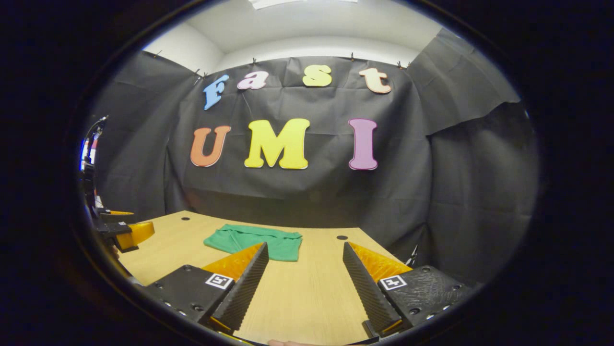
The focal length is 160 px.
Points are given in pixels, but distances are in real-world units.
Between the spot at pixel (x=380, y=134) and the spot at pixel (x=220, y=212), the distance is 103.9 cm.
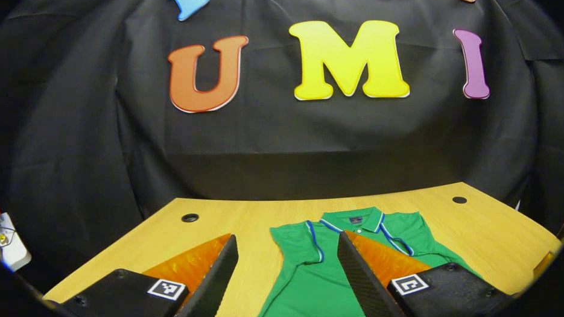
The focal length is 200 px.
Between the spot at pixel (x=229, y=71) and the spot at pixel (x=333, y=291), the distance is 65.0 cm.
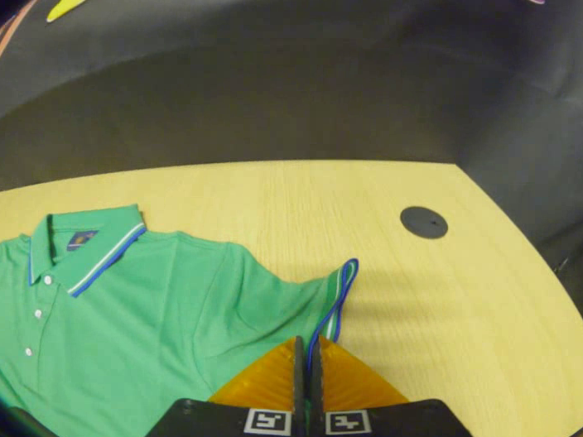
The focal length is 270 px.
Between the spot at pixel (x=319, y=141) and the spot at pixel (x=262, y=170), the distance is 8.5 cm.
